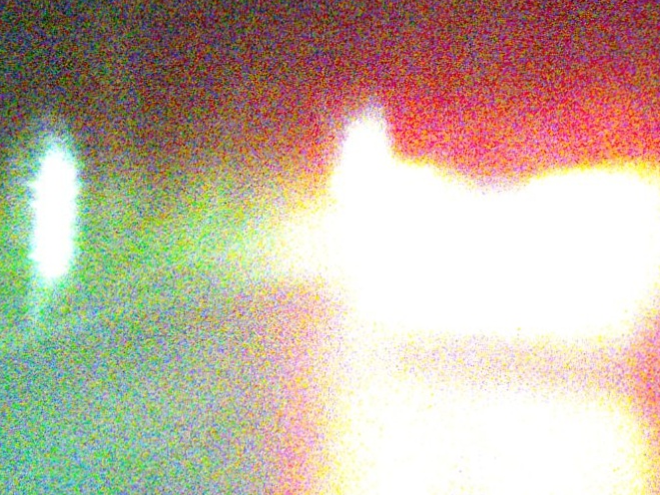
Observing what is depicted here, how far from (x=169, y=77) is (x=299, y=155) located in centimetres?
319

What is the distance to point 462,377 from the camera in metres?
19.4

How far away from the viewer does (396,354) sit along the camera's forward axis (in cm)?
1953

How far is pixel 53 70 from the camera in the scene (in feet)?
119

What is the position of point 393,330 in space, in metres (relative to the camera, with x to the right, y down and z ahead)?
(0.36, 0.47, 19.54)

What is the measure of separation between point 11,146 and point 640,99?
14830 mm

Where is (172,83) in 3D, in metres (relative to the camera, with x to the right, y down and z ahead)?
(-1.94, -2.01, 42.03)

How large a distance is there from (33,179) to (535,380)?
1727 cm

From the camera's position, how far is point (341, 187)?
4455 cm

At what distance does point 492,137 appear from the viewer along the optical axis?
19.9 metres

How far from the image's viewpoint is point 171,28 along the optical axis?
42.0 m

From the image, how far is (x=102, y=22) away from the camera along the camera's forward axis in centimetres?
4196

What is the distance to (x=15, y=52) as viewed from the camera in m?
36.2

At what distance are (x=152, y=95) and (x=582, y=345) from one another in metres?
23.1

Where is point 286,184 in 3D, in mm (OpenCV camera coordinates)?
(-584, -841, 45505)

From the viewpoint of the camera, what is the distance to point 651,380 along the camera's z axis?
1936cm
